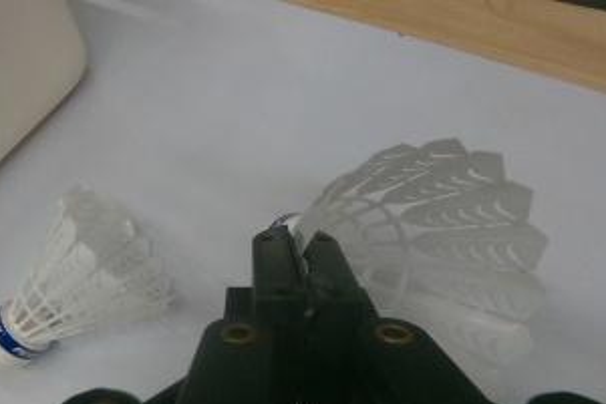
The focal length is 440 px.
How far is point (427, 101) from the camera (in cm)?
23.7
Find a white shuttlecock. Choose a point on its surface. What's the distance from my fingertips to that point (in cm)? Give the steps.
Where the fingertips would meet: at (281, 266), depth ≈ 11.2 cm
White shuttlecock: at (423, 216), depth ≈ 13.6 cm
Forward = object depth − fingertip depth = 13.6 − 11.2 = 2.4 cm
Right of the fingertips ≈ 4.6 cm
Down from the fingertips ≈ -1.4 cm
Distance = √(forward² + right² + down²) = √(2.4² + 4.6² + (-1.4)²) = 5.4 cm
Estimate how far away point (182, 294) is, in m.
0.200
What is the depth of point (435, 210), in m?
0.135
